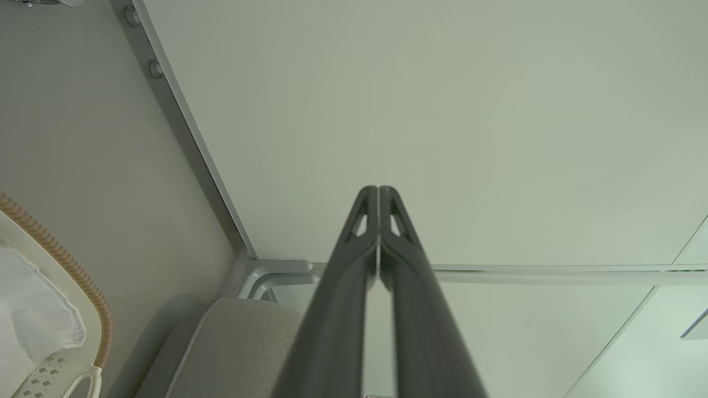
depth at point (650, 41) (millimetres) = 429
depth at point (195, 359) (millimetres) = 592
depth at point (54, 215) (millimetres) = 461
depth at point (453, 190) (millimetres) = 676
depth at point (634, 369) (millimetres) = 1028
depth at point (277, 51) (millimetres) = 529
